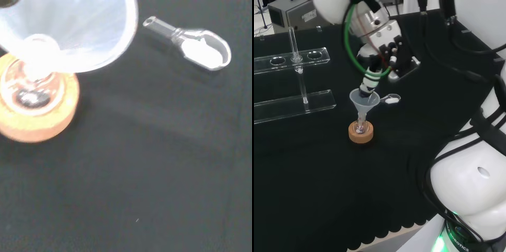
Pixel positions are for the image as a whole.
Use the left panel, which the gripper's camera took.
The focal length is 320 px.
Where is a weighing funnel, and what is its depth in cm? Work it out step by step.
Position in the image: (196, 46)
Edge pixels: (147, 18), (230, 61)
Apparent size = √((230 - 147)² + (61 - 18)²) = 93 px
True size ≈ 11.0 cm
Distance = focal length × true size / apparent size = 320 × 11.0 / 93 = 37.8 cm
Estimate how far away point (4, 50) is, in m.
0.315
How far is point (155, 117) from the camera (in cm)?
33.6
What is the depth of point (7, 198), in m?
0.271
